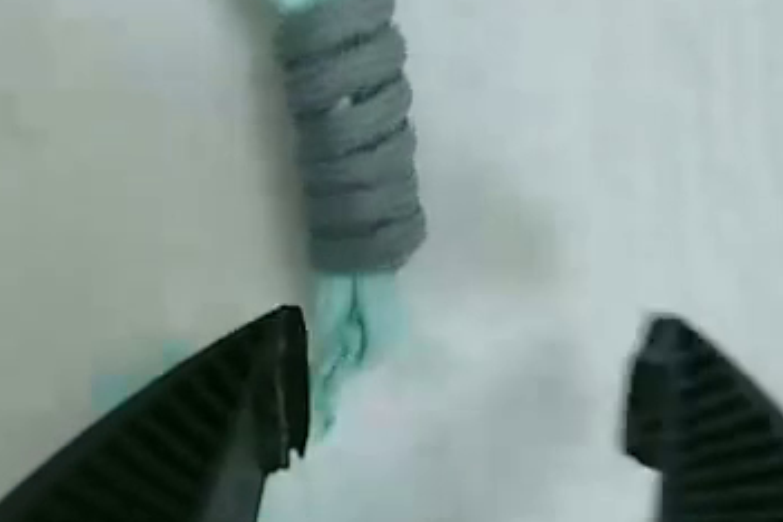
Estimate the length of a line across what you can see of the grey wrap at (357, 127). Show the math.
True size ≈ 1.5 cm
Edges: (298, 137), (406, 119)
Apparent size = √((406 - 298)² + (137 - 119)²) = 109 px
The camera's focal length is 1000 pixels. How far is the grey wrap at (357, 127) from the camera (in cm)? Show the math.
Depth = focal length × true size / apparent size = 1000 × 1.5 / 109 = 13.8 cm
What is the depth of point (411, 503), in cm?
15.8
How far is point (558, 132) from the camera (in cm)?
14.2
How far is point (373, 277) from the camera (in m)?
0.148
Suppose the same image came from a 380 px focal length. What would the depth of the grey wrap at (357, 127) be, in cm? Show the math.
Depth = focal length × true size / apparent size = 380 × 1.5 / 109 = 5.2 cm
